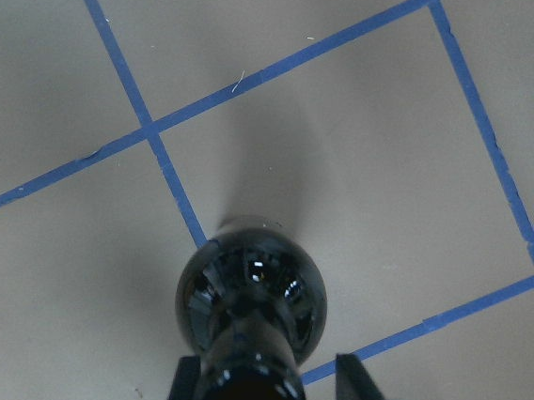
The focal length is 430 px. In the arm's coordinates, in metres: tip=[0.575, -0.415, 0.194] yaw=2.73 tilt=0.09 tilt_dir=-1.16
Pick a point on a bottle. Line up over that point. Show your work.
Bottle: pixel (248, 302)
Spot straight below the gripper: (268, 379)
Gap right in the picture ≈ -0.007 m
Gap up in the picture ≈ 0.026 m
Picture right, in the arm's axes = (cos(yaw), sin(yaw)) = (cos(2.73), sin(2.73)) = (-0.916, 0.400)
Picture up, in the arm's axes = (-sin(yaw), cos(yaw)) = (-0.400, -0.916)
Move = gap right × picture right + gap up × picture up = -0.007 × (-0.916, 0.400) + 0.026 × (-0.400, -0.916) = (-0.004, -0.027) m
Target = tip + move = (0.575, -0.415) + (-0.004, -0.027) = (0.571, -0.442) m
Distance to move = √((-0.004)² + (-0.027)²) = 0.027 m
Lined up before the move (within 0.02 m)? 0.027 ≥ 0.02, so no
